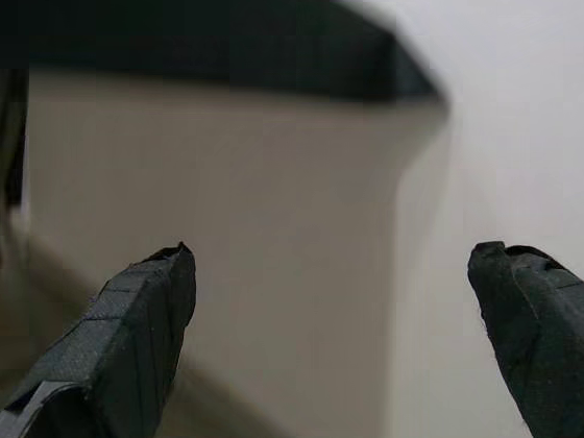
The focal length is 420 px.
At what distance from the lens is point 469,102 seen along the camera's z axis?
1.455 feet

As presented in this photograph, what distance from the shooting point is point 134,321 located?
72mm

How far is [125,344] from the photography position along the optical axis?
68mm

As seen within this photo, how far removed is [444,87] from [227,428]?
724mm

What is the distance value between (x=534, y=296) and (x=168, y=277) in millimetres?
71

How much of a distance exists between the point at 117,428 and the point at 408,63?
1.527ft

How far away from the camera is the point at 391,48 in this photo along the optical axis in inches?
17.74

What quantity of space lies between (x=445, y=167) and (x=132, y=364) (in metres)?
0.452

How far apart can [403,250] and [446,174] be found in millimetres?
106

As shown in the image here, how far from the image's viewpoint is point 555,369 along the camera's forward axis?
0.072 metres

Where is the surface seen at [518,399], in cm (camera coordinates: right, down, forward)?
(4.5, 3.6, 8.3)

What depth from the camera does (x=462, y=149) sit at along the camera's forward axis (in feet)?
1.497

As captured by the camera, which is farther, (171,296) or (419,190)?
(419,190)

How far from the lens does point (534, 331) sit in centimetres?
7.7

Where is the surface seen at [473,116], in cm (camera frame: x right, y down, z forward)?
(19.3, -10.9, 44.4)

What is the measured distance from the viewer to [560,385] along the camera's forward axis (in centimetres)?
7.1

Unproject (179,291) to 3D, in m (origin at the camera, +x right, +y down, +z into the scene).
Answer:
(-0.025, 0.016, 0.096)

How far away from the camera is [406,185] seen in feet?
1.629
